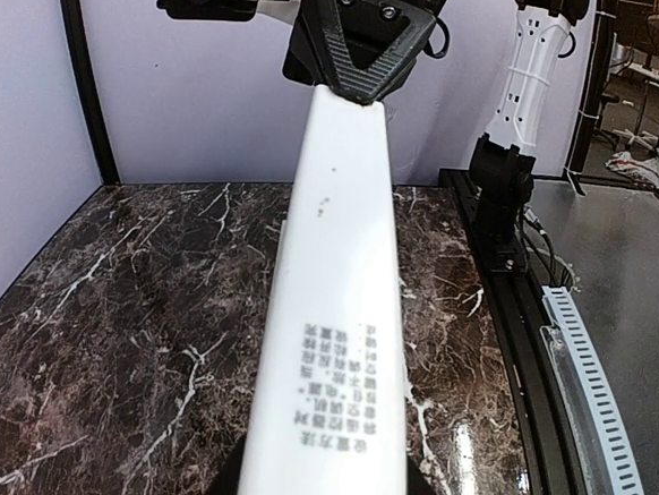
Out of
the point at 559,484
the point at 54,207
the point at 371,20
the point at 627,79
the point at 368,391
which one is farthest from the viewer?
the point at 627,79

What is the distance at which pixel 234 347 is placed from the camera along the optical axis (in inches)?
16.06

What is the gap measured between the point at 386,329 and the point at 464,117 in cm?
70.7

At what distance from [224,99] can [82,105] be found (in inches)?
12.67

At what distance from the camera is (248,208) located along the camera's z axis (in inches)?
24.92

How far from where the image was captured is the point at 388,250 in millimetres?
94

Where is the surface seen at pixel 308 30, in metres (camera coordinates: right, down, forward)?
(-0.009, -0.101, 0.161)

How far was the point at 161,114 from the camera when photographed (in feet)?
2.328

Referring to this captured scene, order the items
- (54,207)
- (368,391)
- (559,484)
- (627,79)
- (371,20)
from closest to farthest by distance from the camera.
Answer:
(368,391) → (371,20) → (559,484) → (54,207) → (627,79)

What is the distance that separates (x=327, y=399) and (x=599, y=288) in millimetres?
557

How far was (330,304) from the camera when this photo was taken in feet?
0.260

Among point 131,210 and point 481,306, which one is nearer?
point 481,306

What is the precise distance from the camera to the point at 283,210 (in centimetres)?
62.8

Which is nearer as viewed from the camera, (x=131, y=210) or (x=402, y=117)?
(x=131, y=210)

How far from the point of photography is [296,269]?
0.274 ft

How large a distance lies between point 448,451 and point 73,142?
0.823 metres

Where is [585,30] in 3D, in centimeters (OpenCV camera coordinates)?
(48.1, -39.7, 53.4)

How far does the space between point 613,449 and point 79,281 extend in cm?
69.9

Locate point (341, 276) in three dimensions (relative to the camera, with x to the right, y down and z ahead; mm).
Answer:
(3, 6, 85)

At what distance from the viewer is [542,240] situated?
1.782ft

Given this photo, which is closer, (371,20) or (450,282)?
(371,20)

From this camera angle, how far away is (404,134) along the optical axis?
717mm

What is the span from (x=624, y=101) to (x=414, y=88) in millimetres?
4416
